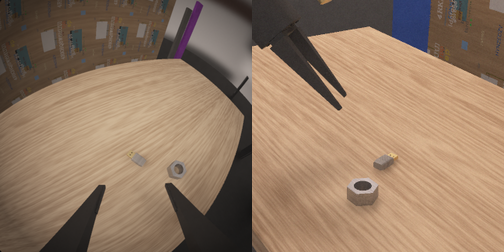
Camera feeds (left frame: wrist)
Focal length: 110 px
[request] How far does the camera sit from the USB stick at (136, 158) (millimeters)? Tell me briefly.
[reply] 199 millimetres or so.
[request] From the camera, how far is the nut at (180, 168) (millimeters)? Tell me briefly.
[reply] Around 197 millimetres.
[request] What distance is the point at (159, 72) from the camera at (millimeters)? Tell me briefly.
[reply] Its depth is about 405 millimetres.
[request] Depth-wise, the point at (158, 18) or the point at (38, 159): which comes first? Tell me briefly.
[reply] The point at (38, 159) is the nearer one.
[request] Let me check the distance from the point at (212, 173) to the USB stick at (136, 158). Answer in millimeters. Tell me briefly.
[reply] Roughly 192 millimetres in a straight line.
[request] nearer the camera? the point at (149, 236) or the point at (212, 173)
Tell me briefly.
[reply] The point at (149, 236) is closer.
